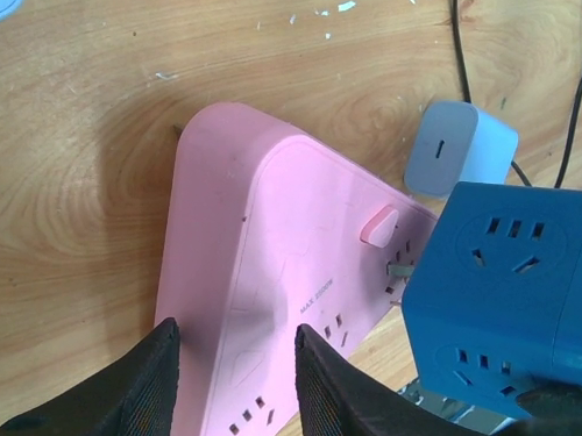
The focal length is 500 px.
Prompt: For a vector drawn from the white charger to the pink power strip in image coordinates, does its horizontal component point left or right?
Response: left

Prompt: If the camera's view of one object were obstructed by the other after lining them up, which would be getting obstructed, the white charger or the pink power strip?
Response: the white charger

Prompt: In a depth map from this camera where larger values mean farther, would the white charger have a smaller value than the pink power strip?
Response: no

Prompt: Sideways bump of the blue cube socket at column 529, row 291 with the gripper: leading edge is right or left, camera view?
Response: right

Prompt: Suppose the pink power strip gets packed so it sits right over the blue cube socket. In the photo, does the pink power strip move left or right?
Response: right

